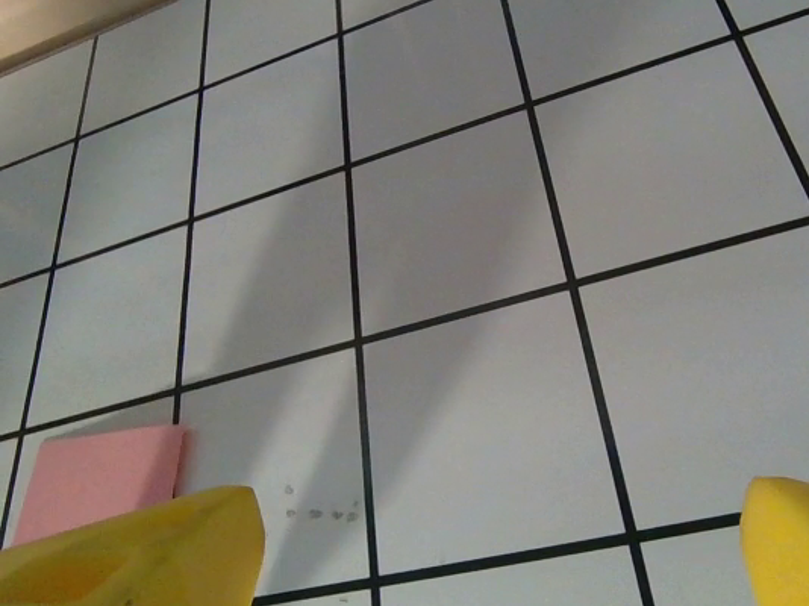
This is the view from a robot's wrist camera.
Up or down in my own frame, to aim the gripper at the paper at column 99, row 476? Down
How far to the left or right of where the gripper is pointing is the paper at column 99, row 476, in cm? Left by 19.0 cm
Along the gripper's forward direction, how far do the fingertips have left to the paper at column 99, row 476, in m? 0.149 m
